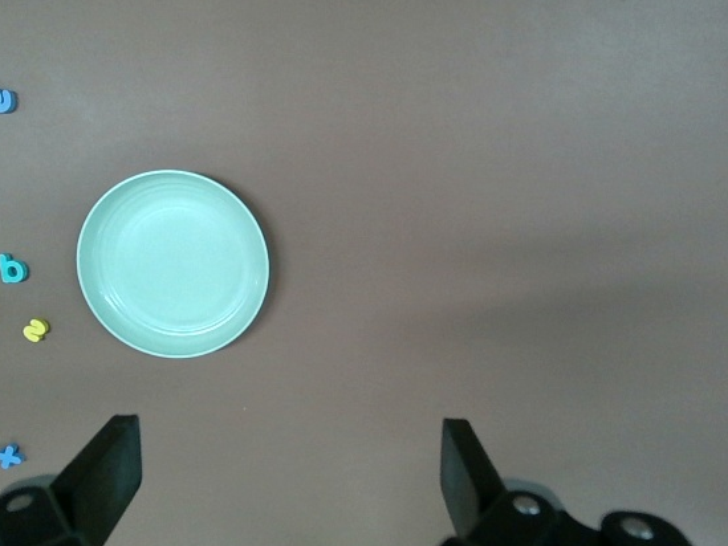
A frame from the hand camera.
How far across, left or right, is the blue plate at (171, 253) from the jaws (centimeters)? Don't use digits.
Answer: left: fifteen centimetres
With 20 centimetres more along my pointing direction, would I still be short of the blue plate?
Answer: yes
